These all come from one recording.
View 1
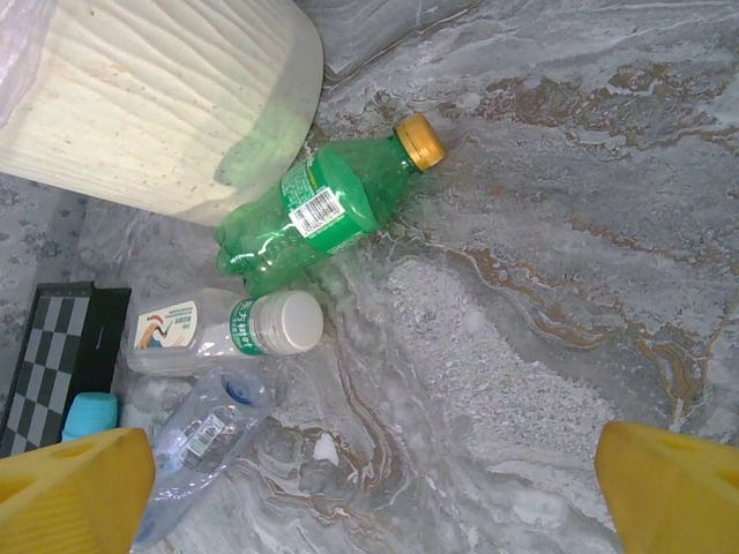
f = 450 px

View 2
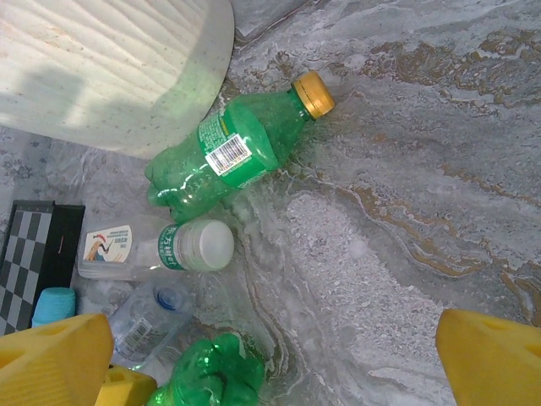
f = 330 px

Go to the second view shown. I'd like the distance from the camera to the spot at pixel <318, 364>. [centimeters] The depth is 21.5 cm.
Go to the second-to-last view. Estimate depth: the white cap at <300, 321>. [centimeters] 28.1 cm, roughly.
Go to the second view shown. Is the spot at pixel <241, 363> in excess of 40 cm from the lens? No
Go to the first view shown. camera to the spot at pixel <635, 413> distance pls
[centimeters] Estimated at 18.7 cm.
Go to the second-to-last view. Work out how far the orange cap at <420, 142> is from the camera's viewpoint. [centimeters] Maybe 25.3 cm.
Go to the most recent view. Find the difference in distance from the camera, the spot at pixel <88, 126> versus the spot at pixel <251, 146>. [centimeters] Estimated 6.4 cm.
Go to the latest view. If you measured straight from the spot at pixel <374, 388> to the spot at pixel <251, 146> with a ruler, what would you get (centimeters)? Close to 16.8 cm.
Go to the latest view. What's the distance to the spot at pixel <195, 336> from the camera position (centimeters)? I'd say 28.9 cm.
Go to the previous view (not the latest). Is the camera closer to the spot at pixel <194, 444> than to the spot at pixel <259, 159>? Yes
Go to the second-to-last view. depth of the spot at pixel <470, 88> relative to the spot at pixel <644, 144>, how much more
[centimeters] I'd say 6.9 cm.
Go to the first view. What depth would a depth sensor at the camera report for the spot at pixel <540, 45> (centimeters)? Maybe 25.3 cm.
